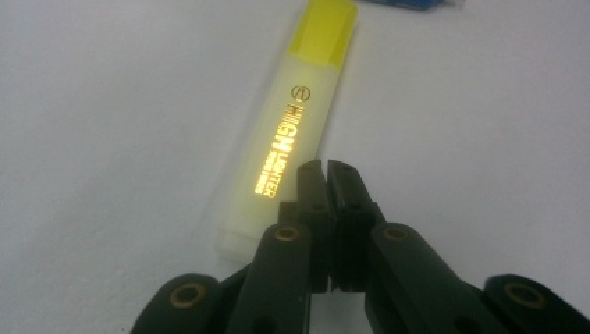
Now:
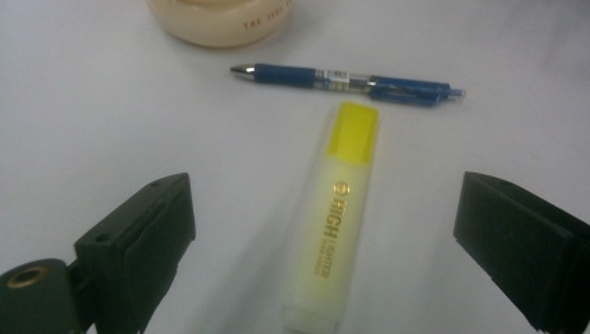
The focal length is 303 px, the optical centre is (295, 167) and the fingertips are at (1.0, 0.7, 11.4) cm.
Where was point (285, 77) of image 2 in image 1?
out of view
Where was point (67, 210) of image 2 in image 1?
out of view
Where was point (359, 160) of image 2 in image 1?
[326, 61]
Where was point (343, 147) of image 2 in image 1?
[307, 45]
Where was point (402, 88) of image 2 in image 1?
out of view
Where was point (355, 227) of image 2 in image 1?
[314, 140]
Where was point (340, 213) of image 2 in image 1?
[295, 122]
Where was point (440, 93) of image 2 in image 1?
out of view
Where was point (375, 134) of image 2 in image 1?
[350, 33]
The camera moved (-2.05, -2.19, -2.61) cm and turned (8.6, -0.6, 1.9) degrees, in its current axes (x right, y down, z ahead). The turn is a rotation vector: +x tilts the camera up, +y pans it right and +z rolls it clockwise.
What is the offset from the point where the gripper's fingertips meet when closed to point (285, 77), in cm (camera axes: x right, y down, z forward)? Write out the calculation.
In image 1: out of view, so can't triangulate
Depth ≈ 19.1 cm
Right of the camera = (x − centre x) × depth / focal length = (285 − 295) × 19.1 / 303 = -0.6 cm
Down from the camera = (y − centre y) × depth / focal length = (77 − 167) × 19.1 / 303 = -5.7 cm
From the fingertips = (right, down, depth) − fingertips = (-0.6, -5.7, 19.1) − (1.0, 0.7, 11.4) = (-1.6, -6.4, 7.7) cm
Between the fingers? no
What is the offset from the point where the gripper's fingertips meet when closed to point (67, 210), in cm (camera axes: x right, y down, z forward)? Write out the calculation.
In image 1: out of view, so can't triangulate
Depth ≈ 15.1 cm
Right of the camera = (x − centre x) × depth / focal length = (67 − 295) × 15.1 / 303 = -11.4 cm
Down from the camera = (y − centre y) × depth / focal length = (210 − 167) × 15.1 / 303 = 2.1 cm
From the fingertips = (right, down, depth) − fingertips = (-11.4, 2.1, 15.1) − (1.0, 0.7, 11.4) = (-12.4, 1.4, 3.7) cm
Between the fingers? no
